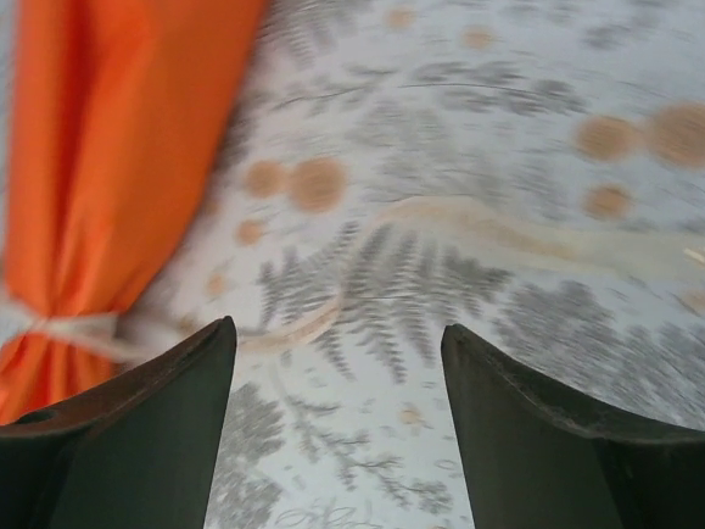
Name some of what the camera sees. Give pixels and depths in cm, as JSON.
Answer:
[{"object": "ribbon knot", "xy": [71, 328], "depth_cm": 30.0}]

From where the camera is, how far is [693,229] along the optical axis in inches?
9.90

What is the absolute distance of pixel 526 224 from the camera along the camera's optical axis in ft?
0.909

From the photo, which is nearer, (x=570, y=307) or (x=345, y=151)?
(x=570, y=307)

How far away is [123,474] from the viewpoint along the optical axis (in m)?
0.074

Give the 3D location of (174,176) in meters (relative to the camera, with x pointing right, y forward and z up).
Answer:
(-0.117, 0.311, 0.058)

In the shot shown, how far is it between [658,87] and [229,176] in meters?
0.274

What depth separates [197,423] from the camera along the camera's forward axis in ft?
0.361

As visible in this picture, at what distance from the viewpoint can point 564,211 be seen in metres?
0.273

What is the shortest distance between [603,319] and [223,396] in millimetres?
208

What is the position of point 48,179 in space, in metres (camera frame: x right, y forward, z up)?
(-0.192, 0.297, 0.053)

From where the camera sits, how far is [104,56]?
0.305m

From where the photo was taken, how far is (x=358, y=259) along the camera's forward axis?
30.2cm

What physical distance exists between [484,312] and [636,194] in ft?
0.343

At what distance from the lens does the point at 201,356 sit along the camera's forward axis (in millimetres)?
113

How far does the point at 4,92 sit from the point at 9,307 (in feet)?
0.701

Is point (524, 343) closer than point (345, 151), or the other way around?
point (524, 343)

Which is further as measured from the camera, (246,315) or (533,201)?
(246,315)
